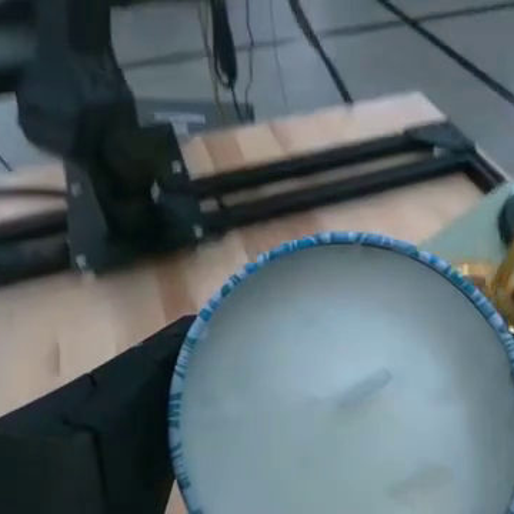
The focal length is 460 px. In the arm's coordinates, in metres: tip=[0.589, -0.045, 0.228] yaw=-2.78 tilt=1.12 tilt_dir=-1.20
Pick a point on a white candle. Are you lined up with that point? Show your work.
White candle: pixel (351, 379)
Going straight down, the gripper lands at: (336, 336)
Offset right in the image ≈ 0.001 m
Offset up in the image ≈ -0.021 m
Image right, in the arm's axes = (cos(yaw), sin(yaw)) = (cos(-2.78), sin(-2.78)) = (-0.935, -0.354)
Image up, in the arm's axes = (-sin(yaw), cos(yaw)) = (0.354, -0.935)
Move = offset right × image right + offset up × image up = 0.001 × (-0.935, -0.354) + (-0.021) × (0.354, -0.935) = (-0.008, 0.019) m
Goal = tip + move = (0.589, -0.045) + (-0.008, 0.019) = (0.581, -0.026) m
Distance to move = √((-0.008)² + 0.019²) = 0.021 m
Lined up (within 0.02 m)? 0.021 ≥ 0.02, so no
